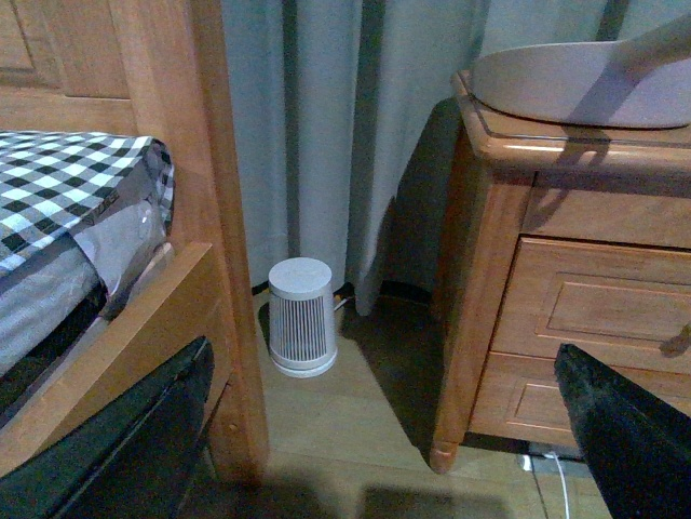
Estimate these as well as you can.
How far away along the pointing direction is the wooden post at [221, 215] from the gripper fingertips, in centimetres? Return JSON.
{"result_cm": 29.0}
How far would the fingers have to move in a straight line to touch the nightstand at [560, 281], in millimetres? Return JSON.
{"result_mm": 380}
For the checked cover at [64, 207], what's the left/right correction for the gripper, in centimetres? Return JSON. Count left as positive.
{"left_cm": 17.7}
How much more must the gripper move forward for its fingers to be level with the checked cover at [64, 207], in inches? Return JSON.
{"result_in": 6.4}
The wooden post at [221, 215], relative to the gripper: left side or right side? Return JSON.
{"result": "left"}
